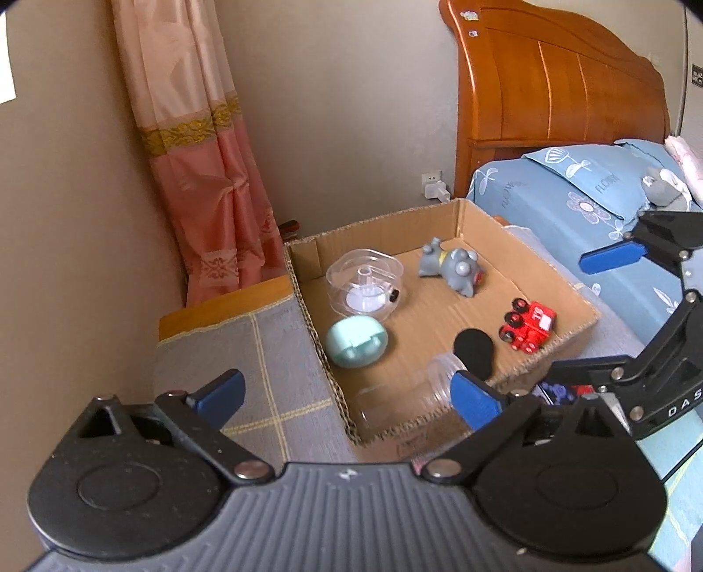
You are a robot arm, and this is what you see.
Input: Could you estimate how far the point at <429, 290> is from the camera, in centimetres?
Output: 37.2 cm
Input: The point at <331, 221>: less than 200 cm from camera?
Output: Yes
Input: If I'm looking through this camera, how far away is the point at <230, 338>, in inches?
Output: 14.0 in
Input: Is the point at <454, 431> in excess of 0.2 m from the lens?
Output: Yes
